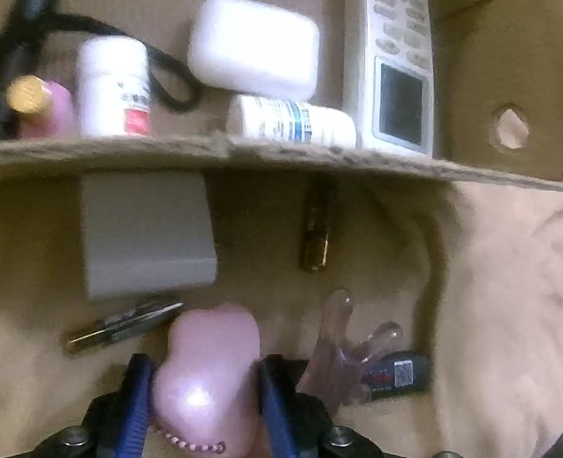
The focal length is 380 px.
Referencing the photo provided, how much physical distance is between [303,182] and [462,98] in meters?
0.111

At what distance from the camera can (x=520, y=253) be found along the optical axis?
0.695ft

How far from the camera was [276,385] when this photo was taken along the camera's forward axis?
0.100 m

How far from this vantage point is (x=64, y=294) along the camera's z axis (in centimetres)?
11.6

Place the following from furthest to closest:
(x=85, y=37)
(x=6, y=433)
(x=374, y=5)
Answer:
(x=374, y=5) > (x=85, y=37) > (x=6, y=433)

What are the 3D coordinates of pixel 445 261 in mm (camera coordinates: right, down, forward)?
(85, 14, 183)

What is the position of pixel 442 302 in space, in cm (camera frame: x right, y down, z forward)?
(8.2, 3.4, 17.6)

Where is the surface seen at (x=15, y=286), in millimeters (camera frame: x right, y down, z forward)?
(-93, 19, 109)

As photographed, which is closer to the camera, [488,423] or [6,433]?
[6,433]

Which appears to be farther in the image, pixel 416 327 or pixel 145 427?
pixel 416 327

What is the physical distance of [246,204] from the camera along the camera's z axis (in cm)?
15.0

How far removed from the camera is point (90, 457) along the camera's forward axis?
6.2cm

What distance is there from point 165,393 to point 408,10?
8.06 inches

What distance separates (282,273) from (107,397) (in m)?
0.083

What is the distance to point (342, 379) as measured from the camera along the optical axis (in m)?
0.140

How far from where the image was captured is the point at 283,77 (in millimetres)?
147

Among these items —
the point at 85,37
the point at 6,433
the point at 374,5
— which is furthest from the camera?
the point at 374,5

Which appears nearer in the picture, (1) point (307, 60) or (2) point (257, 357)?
(2) point (257, 357)

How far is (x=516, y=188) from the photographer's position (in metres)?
0.226

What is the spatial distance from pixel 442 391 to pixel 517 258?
102mm

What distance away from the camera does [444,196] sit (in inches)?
7.60

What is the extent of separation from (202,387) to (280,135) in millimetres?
92

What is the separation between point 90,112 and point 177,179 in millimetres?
38
